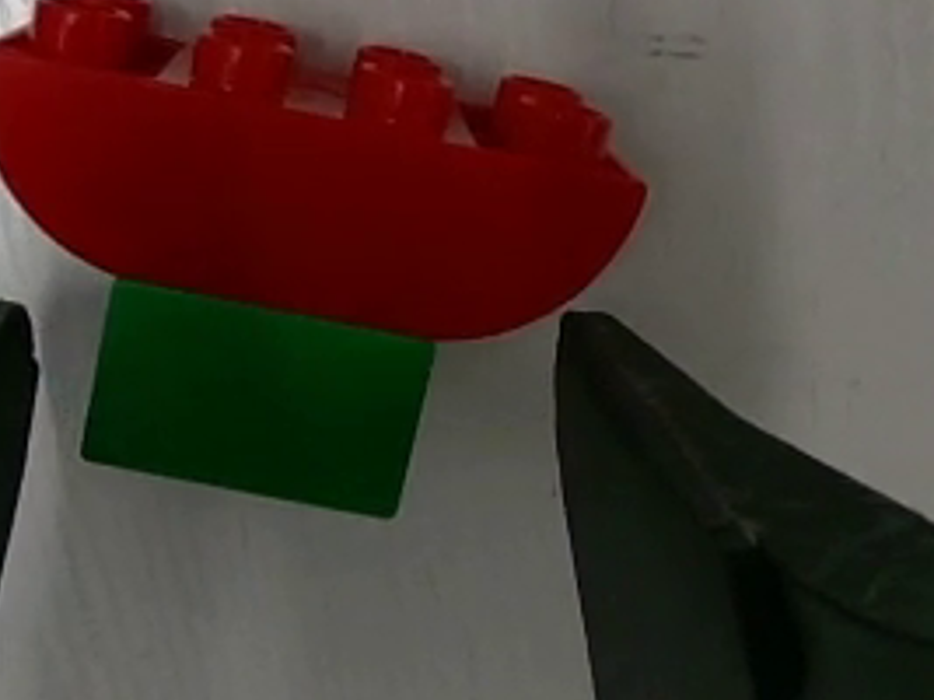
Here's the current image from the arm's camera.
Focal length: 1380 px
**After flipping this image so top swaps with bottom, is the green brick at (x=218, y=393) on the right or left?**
left

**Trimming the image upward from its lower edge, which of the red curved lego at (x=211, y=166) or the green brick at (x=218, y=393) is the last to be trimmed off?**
the red curved lego

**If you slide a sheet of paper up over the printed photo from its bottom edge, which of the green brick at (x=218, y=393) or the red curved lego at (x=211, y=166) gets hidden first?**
the green brick

